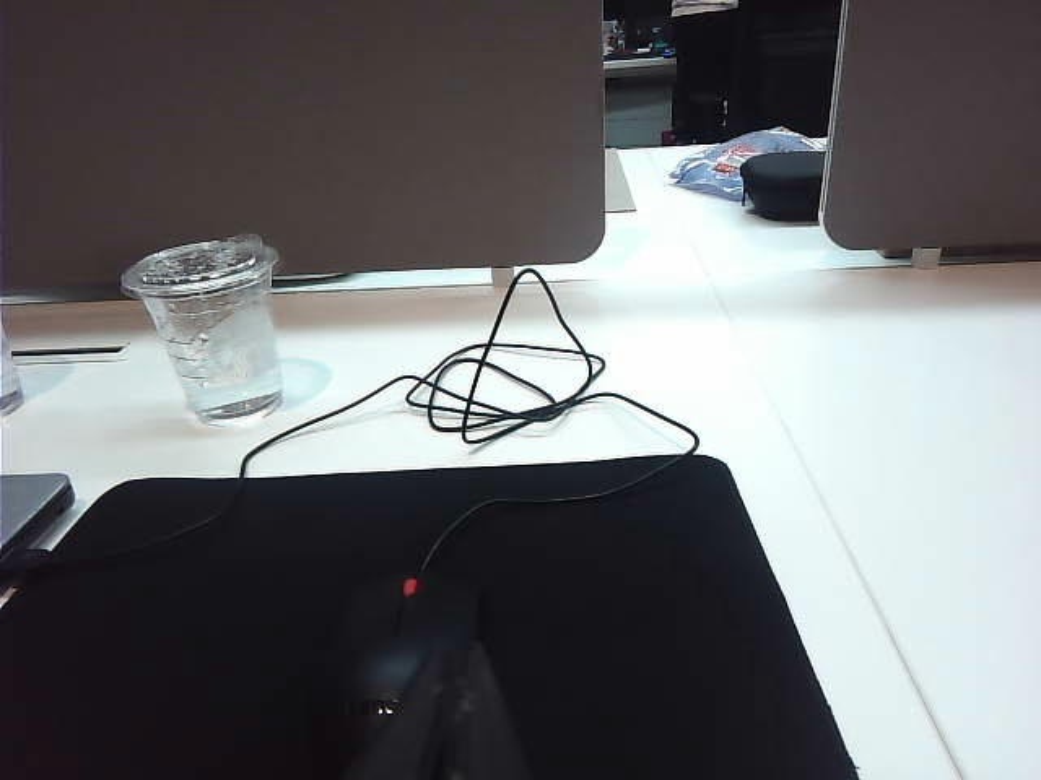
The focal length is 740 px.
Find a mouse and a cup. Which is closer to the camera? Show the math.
Mouse: at (409, 624), depth: about 28.6 cm
Cup: at (213, 330), depth: about 46.9 cm
Comparison: 28.6 < 46.9
Closer: mouse
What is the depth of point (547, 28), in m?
0.612
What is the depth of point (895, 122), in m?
0.638
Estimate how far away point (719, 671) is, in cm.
28.9
